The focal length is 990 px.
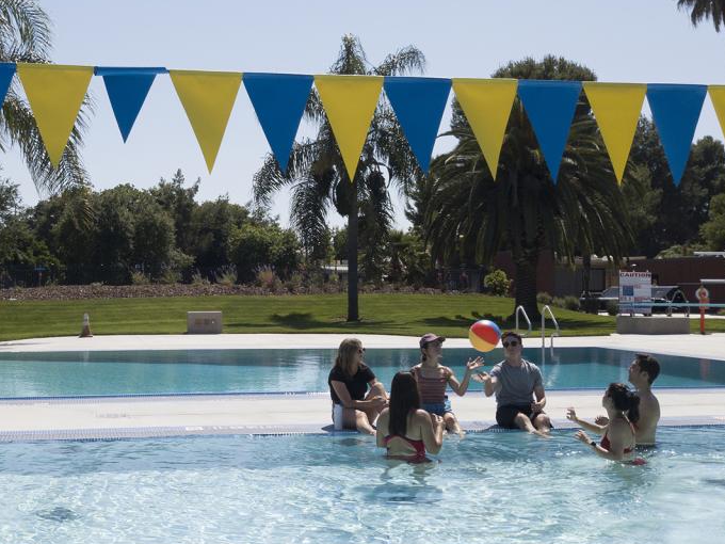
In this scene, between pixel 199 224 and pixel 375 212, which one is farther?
pixel 199 224

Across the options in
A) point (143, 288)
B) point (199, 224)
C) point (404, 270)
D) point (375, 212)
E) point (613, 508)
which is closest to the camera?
point (613, 508)

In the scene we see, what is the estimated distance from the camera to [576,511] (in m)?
7.71

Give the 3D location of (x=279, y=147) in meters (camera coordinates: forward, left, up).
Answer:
(11.34, 0.95, 1.43)

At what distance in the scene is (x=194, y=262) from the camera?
5768 cm

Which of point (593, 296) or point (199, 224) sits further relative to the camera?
point (199, 224)

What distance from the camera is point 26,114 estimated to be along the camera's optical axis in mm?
21043

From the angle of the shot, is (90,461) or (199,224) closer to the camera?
(90,461)

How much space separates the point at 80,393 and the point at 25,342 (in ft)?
31.0

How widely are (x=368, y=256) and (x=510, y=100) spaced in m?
20.9

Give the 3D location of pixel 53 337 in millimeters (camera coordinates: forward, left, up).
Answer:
(24144, 7716, -1654)

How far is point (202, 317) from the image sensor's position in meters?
26.0

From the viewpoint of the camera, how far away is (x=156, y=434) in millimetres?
9347

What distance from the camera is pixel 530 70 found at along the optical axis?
36.4 meters

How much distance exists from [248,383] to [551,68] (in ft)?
80.8

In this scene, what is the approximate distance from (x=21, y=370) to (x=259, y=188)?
51.6 feet

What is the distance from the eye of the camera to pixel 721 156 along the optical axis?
74.4 meters

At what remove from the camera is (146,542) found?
21.4 ft

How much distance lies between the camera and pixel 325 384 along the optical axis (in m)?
14.7

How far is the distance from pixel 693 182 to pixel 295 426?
67.0m

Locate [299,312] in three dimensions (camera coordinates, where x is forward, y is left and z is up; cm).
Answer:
(3230, 208, -130)

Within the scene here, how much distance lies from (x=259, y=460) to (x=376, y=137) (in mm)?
22483

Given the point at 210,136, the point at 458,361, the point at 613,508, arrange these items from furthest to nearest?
1. the point at 458,361
2. the point at 210,136
3. the point at 613,508
